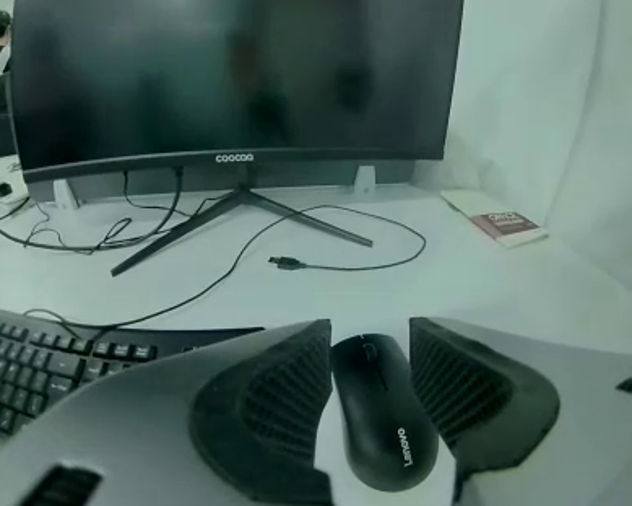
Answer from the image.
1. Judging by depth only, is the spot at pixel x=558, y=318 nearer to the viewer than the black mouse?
No
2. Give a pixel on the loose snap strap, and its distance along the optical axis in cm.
This photo doesn't show any loose snap strap.
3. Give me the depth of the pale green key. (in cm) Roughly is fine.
I can't answer that: there isn't a pale green key in the photo.
